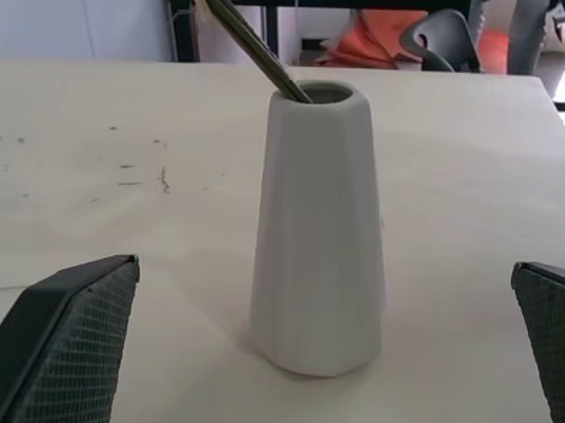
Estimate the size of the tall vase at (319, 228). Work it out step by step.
Physical size: about 14.1 cm
Edges: (314, 375), (324, 83)
Apparent size = sqrt((324 - 314)^2 + (375 - 83)^2) = 292 px
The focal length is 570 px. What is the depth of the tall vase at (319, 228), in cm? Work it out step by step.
Depth = focal length * physical size / apparent size = 570 * 14.1 / 292 = 27.5 cm
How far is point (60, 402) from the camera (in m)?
0.069
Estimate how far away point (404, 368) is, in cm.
29.1
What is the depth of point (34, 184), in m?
0.478
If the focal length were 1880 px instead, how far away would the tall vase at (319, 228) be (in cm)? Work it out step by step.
Depth = focal length * physical size / apparent size = 1880 * 14.1 / 292 = 90.8 cm
